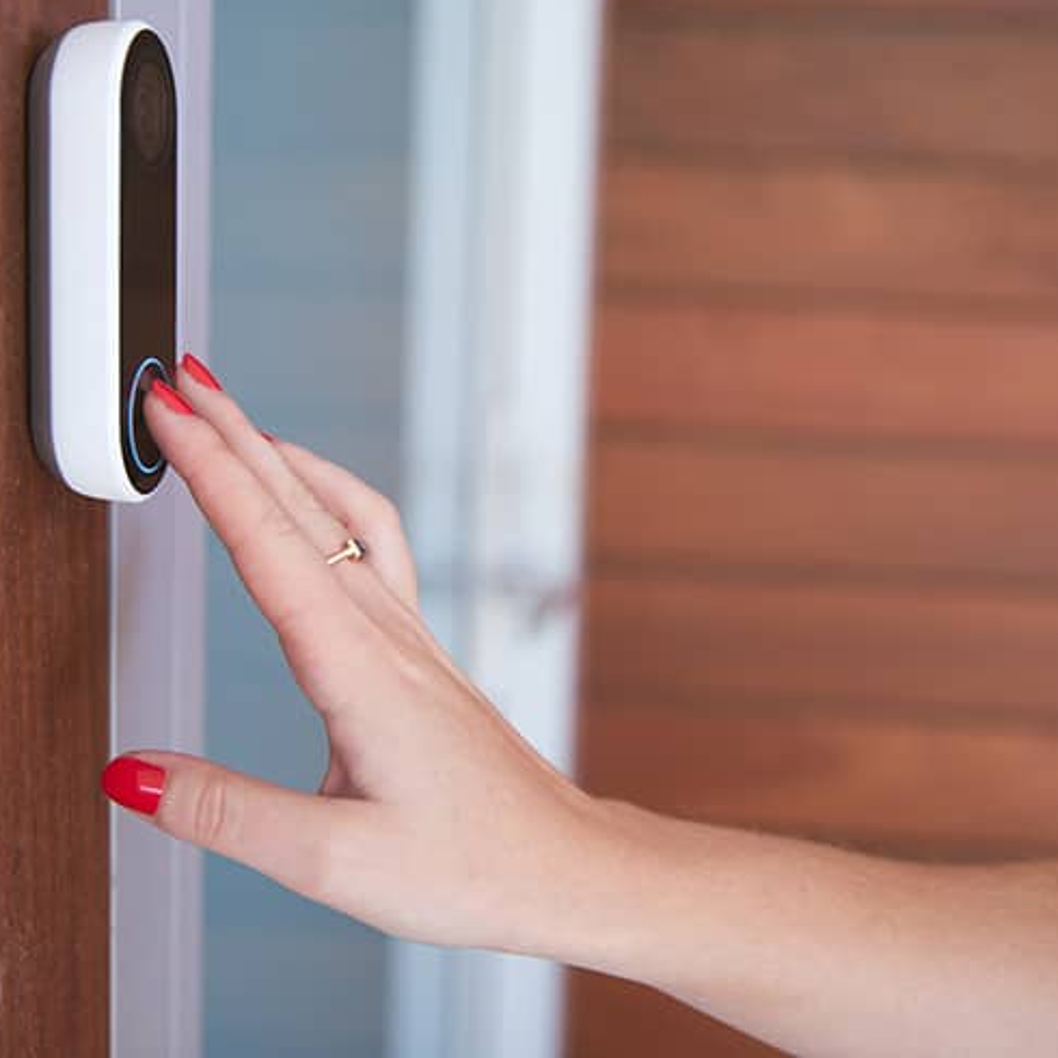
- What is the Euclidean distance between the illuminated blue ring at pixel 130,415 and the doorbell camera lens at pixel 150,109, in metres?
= 0.083
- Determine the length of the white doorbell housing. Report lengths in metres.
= 0.124
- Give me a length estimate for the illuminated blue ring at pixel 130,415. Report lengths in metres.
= 0.030
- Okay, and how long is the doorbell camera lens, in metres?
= 0.028
